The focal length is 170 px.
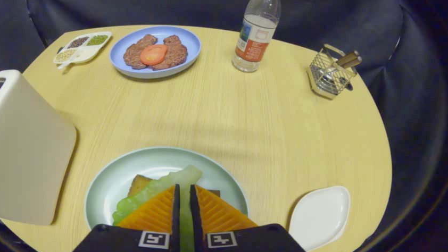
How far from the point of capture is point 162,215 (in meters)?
0.088

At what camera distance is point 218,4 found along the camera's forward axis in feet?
1.501

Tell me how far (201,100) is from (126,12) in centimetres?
54.5

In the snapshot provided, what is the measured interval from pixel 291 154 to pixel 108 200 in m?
0.282

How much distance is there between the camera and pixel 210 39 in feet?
1.357

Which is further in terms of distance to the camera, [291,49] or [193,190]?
[291,49]

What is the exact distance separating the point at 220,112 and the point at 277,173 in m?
0.147

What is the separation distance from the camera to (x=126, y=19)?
44.6 centimetres

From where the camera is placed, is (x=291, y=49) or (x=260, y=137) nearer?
(x=260, y=137)

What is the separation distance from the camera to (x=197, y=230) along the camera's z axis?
7.8cm

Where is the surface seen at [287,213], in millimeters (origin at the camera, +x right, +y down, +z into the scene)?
(104, 150, 211)

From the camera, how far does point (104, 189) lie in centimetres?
16.3

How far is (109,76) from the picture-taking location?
0.283 m

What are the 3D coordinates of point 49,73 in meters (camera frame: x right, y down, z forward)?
(-0.458, -0.156, 0.248)

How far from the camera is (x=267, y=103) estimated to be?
12.71 inches

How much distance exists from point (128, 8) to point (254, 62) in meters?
0.531
